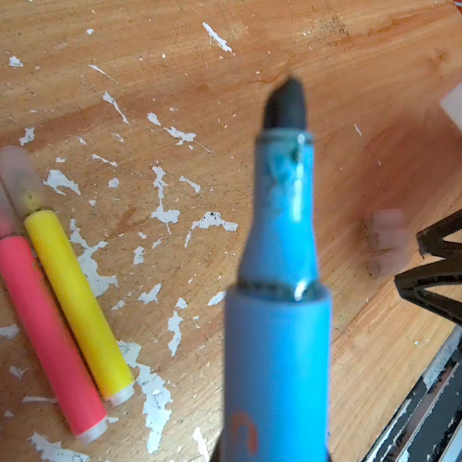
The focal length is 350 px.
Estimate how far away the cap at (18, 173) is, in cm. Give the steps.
Actual size ≈ 3.5 cm
Endpoints: (5, 146), (36, 211)
Size in the image = √((36 - 5)² + (211 - 146)²) = 72 px
Depth = focal length · actual size / size in the image = 350 · 3.5 / 72 = 17.0 cm
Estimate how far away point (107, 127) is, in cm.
21.8
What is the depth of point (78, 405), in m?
0.165
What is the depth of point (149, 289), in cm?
20.4
